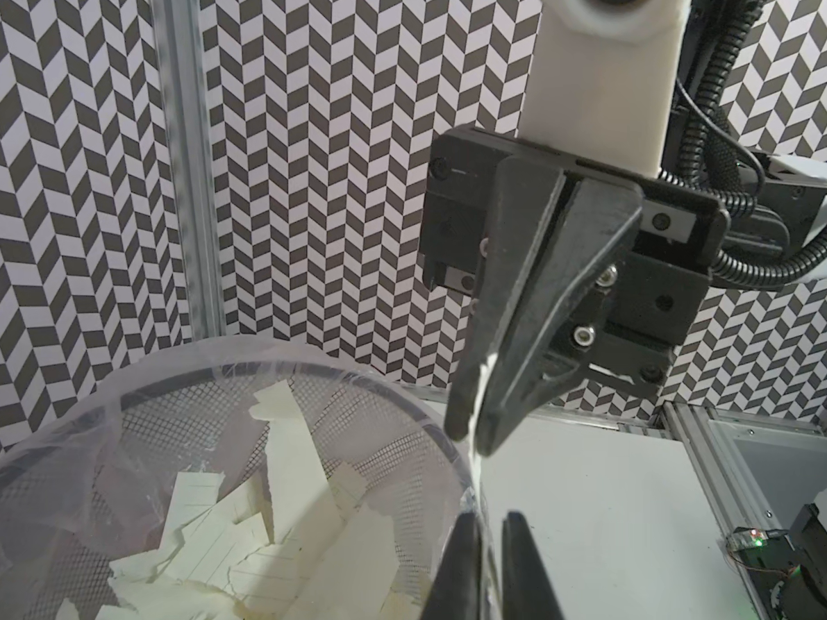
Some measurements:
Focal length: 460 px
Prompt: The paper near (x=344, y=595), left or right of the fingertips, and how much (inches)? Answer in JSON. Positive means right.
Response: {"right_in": -3.0}

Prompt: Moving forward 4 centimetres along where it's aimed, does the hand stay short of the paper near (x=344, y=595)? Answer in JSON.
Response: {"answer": true}

